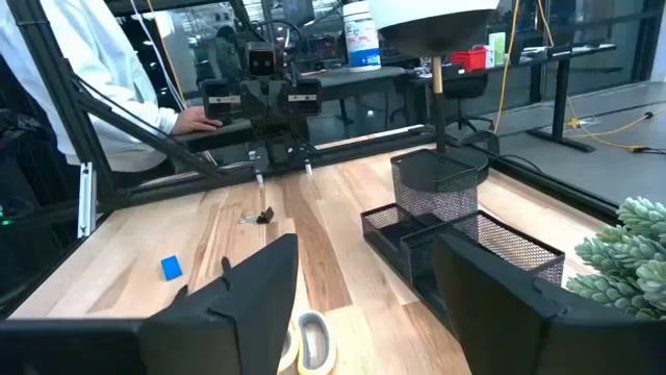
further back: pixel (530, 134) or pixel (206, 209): Pixel (530, 134).
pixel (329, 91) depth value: 44.3 inches.
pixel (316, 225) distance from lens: 19.7 inches.
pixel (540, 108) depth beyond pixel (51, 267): 148.9 inches.
